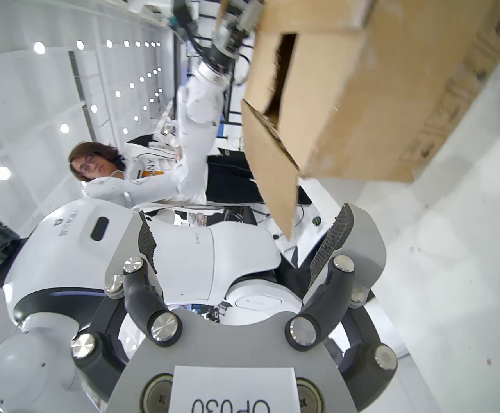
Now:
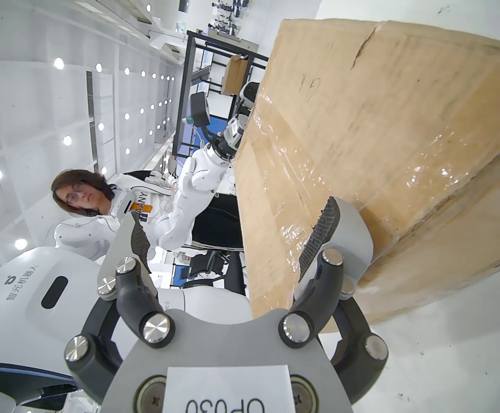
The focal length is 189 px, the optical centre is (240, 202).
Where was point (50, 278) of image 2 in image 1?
[94, 218]
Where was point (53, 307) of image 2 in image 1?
[102, 239]
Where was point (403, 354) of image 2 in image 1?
[408, 213]
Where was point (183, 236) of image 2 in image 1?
[200, 186]
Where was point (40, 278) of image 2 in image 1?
[85, 218]
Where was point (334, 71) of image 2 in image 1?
out of view
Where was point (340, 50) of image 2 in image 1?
out of view
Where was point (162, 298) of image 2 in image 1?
[192, 231]
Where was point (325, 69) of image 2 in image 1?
out of view
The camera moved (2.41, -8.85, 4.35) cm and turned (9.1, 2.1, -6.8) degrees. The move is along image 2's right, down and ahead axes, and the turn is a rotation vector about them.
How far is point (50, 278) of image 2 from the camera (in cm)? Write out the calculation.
In image 1: (94, 218)
Lens distortion: too large to triangulate
Depth by eye ≈ 35.3 cm
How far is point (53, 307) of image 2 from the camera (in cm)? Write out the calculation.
In image 1: (102, 239)
Lens distortion: too large to triangulate
Depth by eye ≈ 32.6 cm
